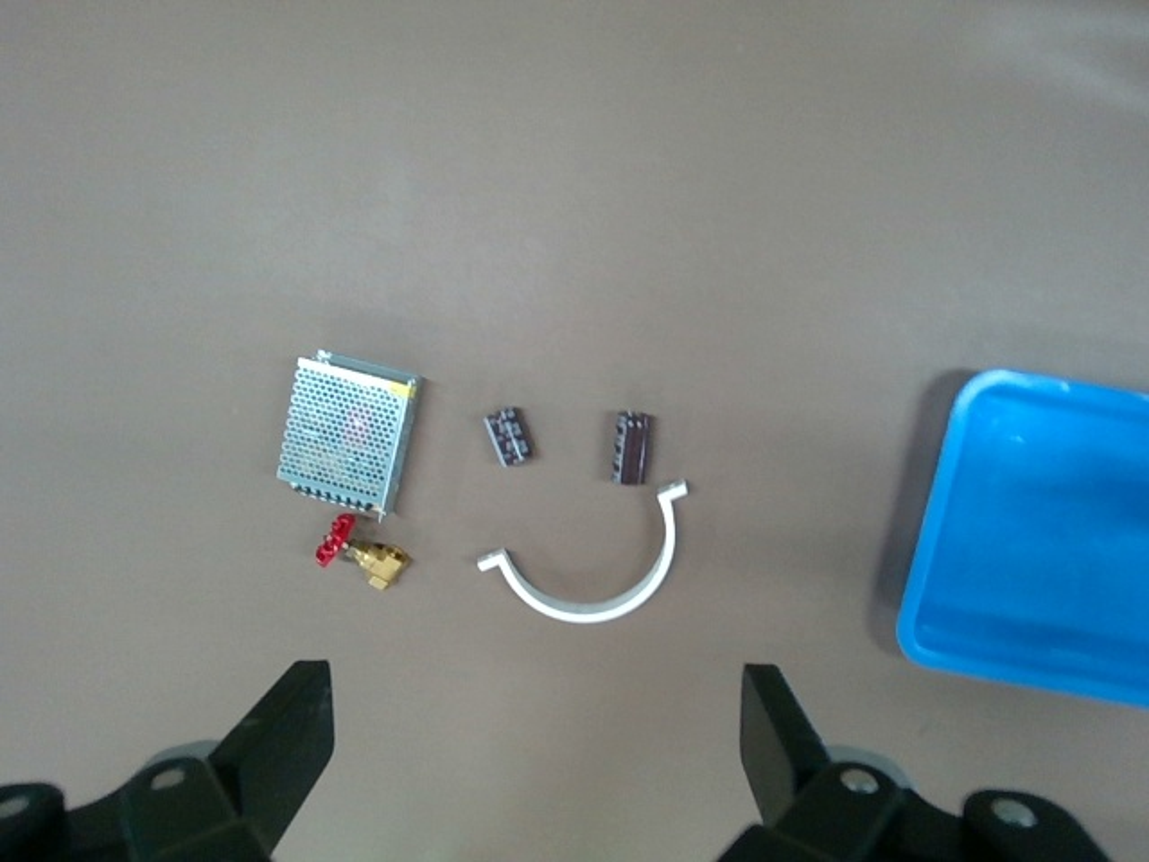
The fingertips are 467 millimetres off the work surface.
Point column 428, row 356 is 0 millimetres above the work surface.
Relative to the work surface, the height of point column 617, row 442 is 18 millimetres.
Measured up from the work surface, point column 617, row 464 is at 23 millimetres.
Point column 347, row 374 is 36 millimetres above the work surface.
